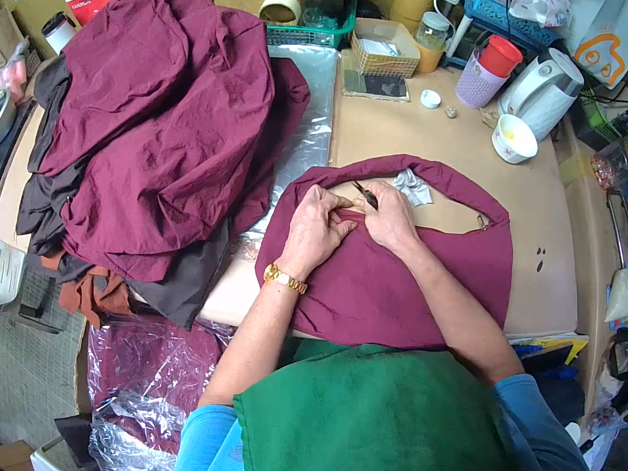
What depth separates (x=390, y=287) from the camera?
40.2 centimetres

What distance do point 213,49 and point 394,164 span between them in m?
0.323

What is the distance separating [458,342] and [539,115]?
0.500m

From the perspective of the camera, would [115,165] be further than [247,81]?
No

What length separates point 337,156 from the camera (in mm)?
474

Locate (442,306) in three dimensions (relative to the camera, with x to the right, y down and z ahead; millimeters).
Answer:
(169, 94, 345)

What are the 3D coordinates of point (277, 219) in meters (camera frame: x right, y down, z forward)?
(-0.053, -0.023, 0.418)

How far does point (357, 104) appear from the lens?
19.75 inches

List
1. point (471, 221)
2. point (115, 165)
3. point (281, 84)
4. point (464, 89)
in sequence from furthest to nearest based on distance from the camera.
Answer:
point (464, 89), point (471, 221), point (281, 84), point (115, 165)

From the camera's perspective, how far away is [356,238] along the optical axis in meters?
0.423

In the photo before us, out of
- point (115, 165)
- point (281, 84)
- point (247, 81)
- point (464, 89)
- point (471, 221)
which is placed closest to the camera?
point (115, 165)

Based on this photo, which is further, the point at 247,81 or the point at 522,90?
the point at 522,90

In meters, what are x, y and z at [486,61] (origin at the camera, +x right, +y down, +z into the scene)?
(0.350, -0.355, 0.428)

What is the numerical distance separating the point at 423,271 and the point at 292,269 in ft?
0.561

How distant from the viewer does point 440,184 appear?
420mm

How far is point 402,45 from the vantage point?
52.8 cm

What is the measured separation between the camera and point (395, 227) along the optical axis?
36.5 cm

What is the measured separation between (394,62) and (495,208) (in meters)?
0.342

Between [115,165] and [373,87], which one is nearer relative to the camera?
[115,165]

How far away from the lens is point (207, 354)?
479mm

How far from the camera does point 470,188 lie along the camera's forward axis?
1.369 ft

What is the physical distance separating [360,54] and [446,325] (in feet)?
1.675

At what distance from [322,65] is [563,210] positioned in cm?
61.5
